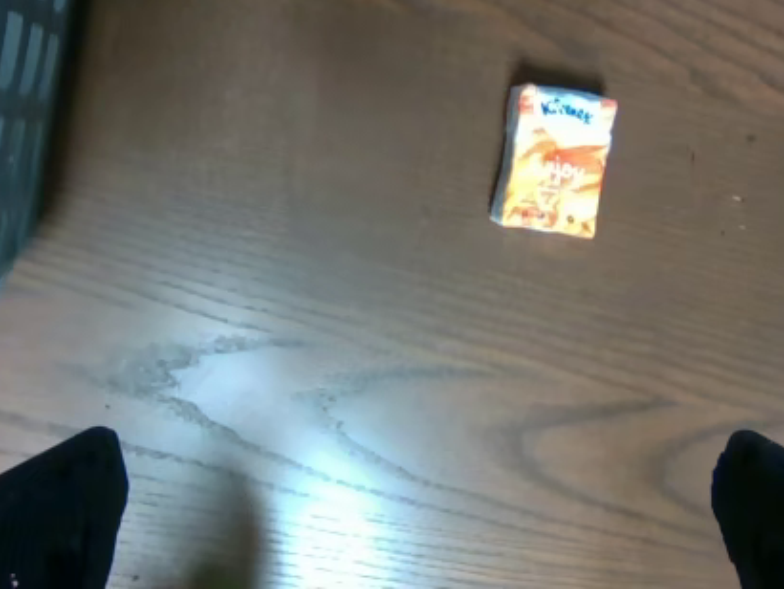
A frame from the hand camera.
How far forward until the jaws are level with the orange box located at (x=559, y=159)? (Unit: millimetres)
229 mm
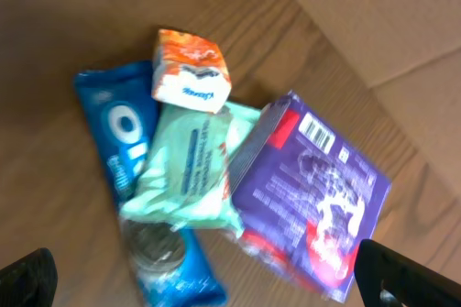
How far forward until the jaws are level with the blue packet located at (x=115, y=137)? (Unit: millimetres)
134 mm
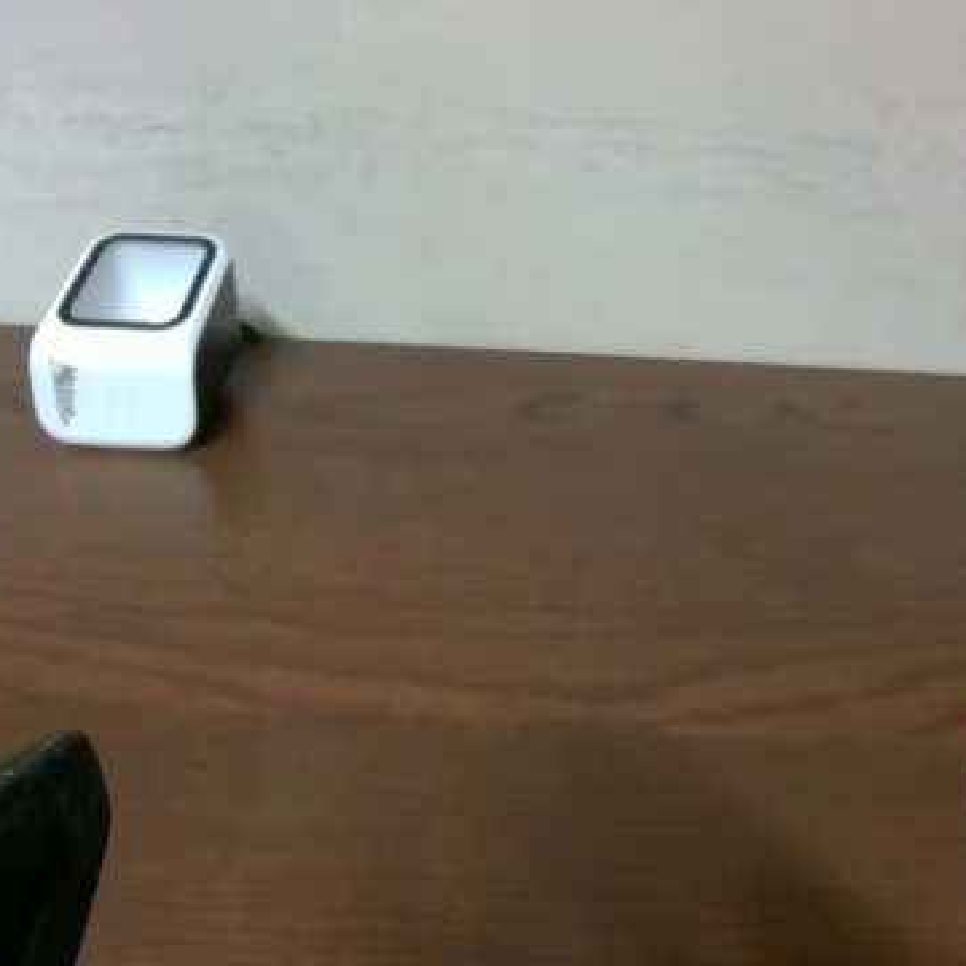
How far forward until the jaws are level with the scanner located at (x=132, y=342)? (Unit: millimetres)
362 mm
